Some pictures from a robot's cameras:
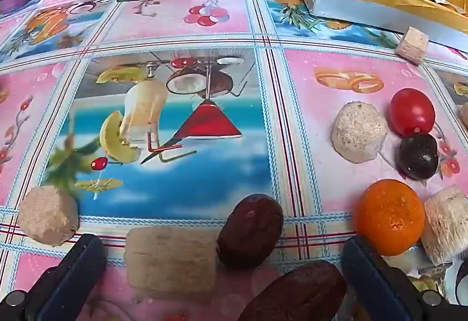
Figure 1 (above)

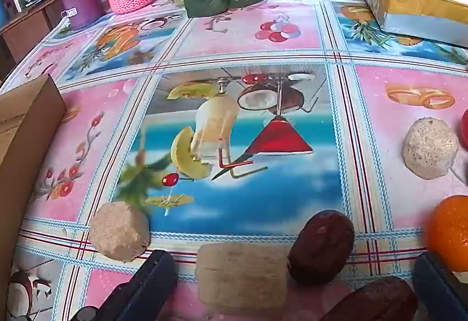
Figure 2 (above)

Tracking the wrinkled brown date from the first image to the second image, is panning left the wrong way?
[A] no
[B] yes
B
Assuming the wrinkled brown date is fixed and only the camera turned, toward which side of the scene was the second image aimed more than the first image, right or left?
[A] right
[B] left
B
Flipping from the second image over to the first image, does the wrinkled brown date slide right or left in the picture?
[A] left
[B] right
A
